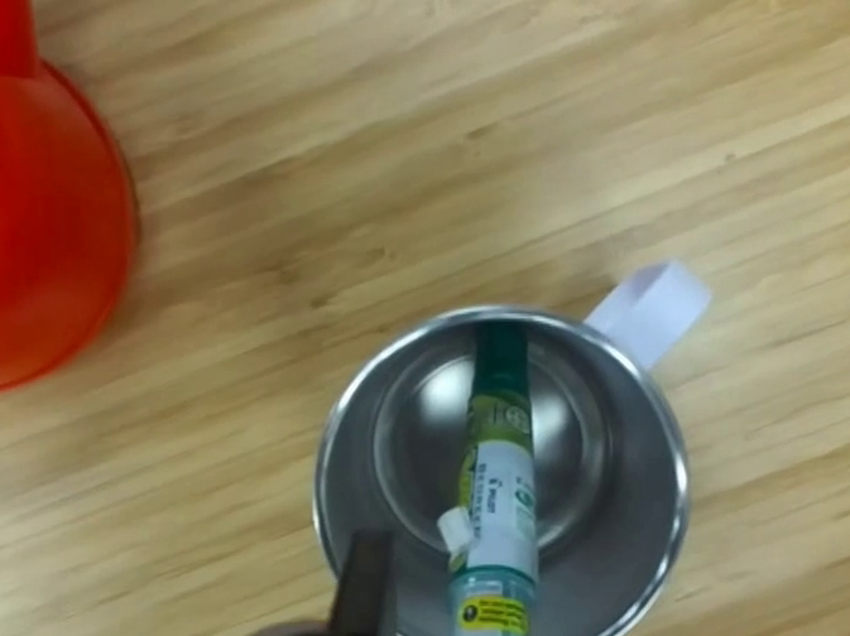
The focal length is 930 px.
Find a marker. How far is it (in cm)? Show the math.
Position in the image: (502, 502)
Edge pixels: (438, 524), (536, 521)
Apparent size = sqrt((536 - 438)^2 + (524 - 521)^2) = 98 px
True size ≈ 2.4 cm
Distance from the camera = focal length * true size / apparent size = 930 * 2.4 / 98 = 22.8 cm
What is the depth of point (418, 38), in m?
0.292
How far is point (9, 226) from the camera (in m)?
0.233
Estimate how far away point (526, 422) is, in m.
0.255
